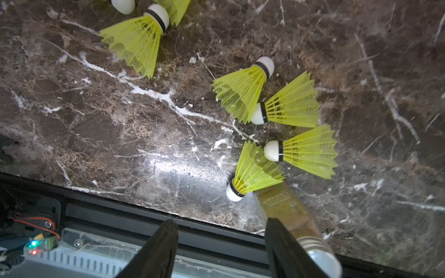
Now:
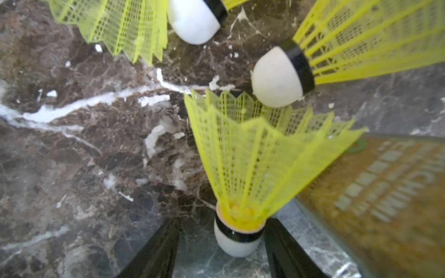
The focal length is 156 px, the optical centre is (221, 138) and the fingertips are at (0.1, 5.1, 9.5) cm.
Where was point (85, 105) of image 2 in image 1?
[200, 116]
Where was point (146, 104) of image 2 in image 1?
[223, 129]
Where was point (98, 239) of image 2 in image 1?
[177, 168]
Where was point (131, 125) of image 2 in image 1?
[214, 133]
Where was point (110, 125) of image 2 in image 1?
[206, 129]
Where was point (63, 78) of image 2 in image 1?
[198, 102]
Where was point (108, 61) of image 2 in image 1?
[218, 106]
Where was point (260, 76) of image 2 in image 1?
[268, 147]
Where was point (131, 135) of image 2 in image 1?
[212, 137]
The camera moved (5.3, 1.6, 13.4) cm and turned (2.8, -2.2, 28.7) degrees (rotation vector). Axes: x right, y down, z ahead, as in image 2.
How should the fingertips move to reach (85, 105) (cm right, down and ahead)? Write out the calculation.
Match in image 1: (200, 116)
Lens distortion: small
With the camera's turn undone = (200, 116) rotated by (-2.8, 2.2, -28.7) degrees = (200, 135)
Parallax in x = 200 - 85 = 115 px
Pixels from centre = 200 - 221 = -21 px
Depth = (focal length * move right - pixels from centre * move ahead) / parallax = (156 * 5.3 - (-21) * 13.4) / 115 = (826.8 - (-281.4)) / 115 = 1108.2 / 115 = 9.6 cm
Right of the camera ~ -8.5 cm
Down from the camera ~ -1.9 cm
From the fingertips = (right, down, depth) - fingertips = (-8.5, -1.9, 9.6) - (0.1, 5.1, 9.5) = (-8.6, -7.0, 0.1) cm
Would closing now pinch that exact spot? no
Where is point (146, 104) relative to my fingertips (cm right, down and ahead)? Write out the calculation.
Match in image 1: (223, 129)
Lens distortion: small
With the camera's turn undone = (223, 129) rotated by (-2.8, 2.2, -28.7) degrees = (226, 135)
Parallax in x = 226 - 146 = 80 px
Pixels from centre = 226 - 221 = 5 px
Depth = (focal length * move right - pixels from centre * move ahead) / parallax = (156 * 5.3 - 5 * 13.4) / 80 = (826.8 - 67) / 80 = 759.8 / 80 = 9.5 cm
Right of the camera ~ -4.6 cm
Down from the camera ~ -1.9 cm
From the fingertips = (right, down, depth) - fingertips = (-4.6, -1.9, 9.5) - (0.1, 5.1, 9.5) = (-4.7, -7.0, 0.0) cm
Would closing now pinch that exact spot? no
